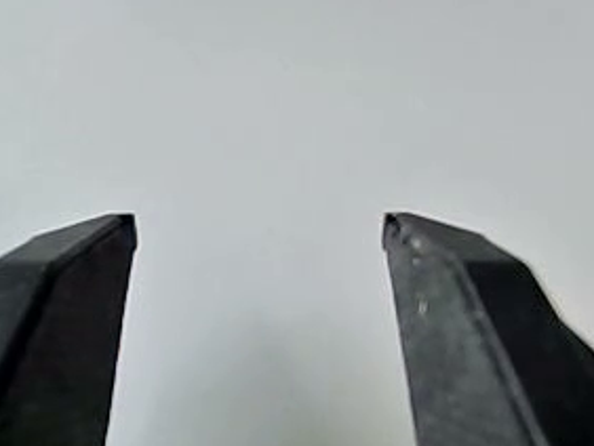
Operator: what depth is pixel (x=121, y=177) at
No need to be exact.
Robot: approx. 15 centimetres
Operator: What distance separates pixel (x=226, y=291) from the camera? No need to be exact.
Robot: approx. 13 centimetres
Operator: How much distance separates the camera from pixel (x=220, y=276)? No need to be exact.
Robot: approx. 13 centimetres
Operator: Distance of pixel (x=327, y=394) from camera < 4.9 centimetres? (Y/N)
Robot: N
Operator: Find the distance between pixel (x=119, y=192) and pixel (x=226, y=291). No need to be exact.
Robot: approx. 4 centimetres
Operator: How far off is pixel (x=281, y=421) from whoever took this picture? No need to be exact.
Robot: approx. 11 centimetres
